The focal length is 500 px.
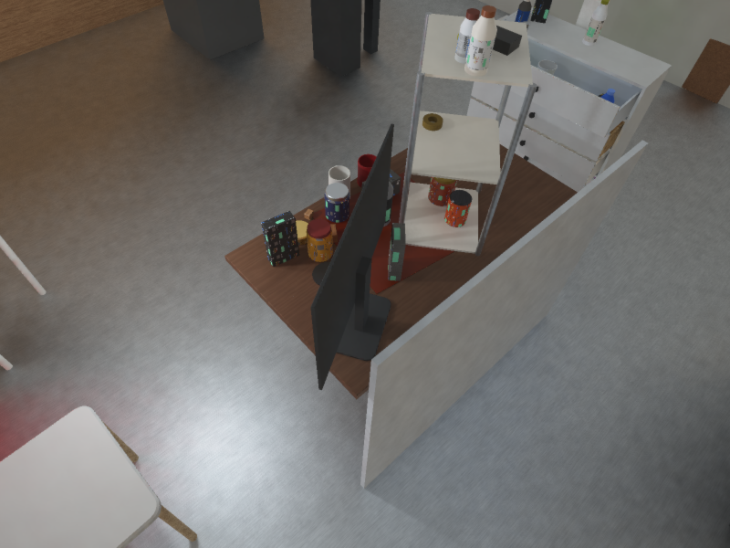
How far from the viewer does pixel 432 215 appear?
1734 mm

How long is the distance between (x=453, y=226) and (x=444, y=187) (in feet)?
0.433

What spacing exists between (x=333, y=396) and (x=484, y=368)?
0.627 metres

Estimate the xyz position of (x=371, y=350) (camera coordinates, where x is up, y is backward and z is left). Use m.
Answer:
(-0.214, -1.407, -0.019)

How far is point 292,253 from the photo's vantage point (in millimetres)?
1590

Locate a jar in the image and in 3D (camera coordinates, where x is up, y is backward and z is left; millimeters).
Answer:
(441, 190), at (282, -1696, -258)

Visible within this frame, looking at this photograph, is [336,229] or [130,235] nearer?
[336,229]

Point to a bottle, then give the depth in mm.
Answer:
(465, 35), 1152 mm

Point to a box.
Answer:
[396,251]

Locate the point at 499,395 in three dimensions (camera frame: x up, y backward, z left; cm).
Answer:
(-50.4, -209.1, -56.1)

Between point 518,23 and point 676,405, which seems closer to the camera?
point 518,23

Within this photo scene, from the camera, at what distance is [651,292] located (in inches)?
95.99

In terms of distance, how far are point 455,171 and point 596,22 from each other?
1.314 meters

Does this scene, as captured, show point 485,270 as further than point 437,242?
No

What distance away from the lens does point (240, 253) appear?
1616 millimetres

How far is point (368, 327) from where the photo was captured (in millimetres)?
1452

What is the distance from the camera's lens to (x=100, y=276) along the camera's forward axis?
7.860 feet

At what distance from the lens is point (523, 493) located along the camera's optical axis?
1857mm

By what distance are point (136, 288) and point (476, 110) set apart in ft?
6.204

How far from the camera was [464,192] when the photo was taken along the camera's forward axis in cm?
164.9
